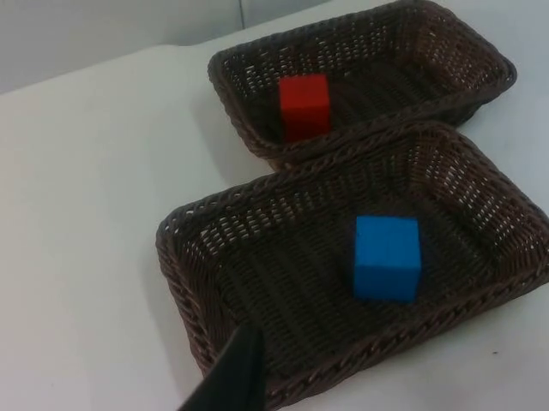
Q1. Could you tell me the width of the blue cube at <388, 254>? Roughly is fine.
A1. Approx. 49mm

Q2. Can you see whether the red cube at <304, 93> or the blue cube at <388, 254> is farther from the camera?
A2. The red cube

Q3. How far off is the blue cube at <388, 254> from the red cube at <304, 93>? Roughly is fine.
A3. Approx. 209mm

